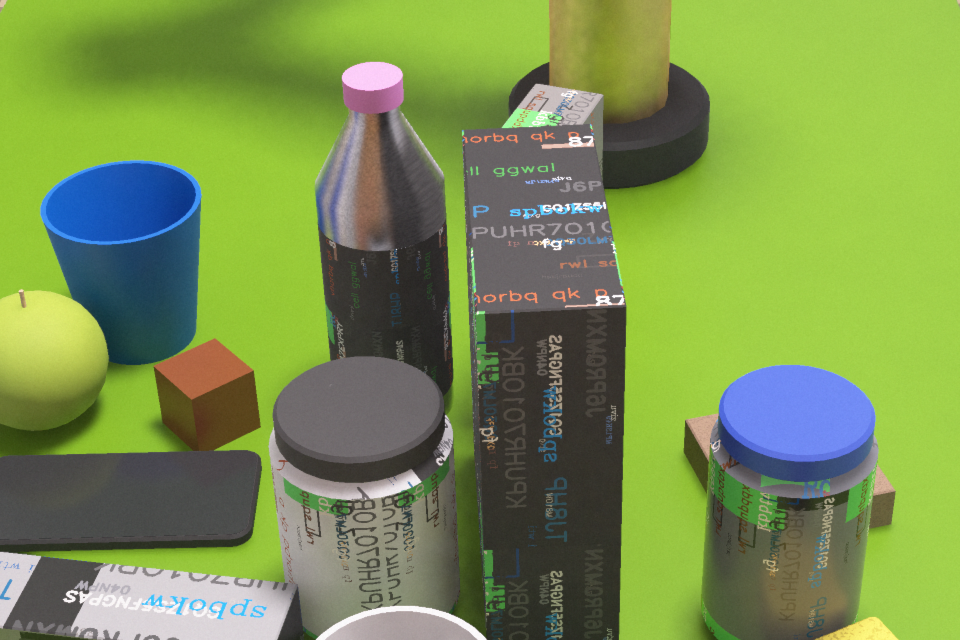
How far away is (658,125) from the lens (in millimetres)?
1203

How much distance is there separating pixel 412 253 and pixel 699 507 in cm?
19.7

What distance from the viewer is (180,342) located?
1.068 metres

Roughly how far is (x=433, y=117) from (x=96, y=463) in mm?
420

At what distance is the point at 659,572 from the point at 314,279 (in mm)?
328

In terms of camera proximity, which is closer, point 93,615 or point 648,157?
point 93,615

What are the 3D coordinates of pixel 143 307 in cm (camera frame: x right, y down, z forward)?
(-18.9, -0.7, 103.3)

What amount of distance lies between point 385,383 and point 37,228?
43.0 centimetres

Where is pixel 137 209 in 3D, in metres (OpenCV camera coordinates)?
(-0.202, -0.065, 1.082)

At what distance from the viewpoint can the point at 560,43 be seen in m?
1.194

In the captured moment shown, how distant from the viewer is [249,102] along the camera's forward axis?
4.323 feet

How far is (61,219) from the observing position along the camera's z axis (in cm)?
105.3

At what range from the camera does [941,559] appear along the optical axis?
2.990ft

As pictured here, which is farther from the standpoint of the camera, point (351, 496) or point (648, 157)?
point (648, 157)

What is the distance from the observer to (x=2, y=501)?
3.132ft

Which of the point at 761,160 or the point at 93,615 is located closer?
the point at 93,615

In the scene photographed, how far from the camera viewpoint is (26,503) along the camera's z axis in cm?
95.3
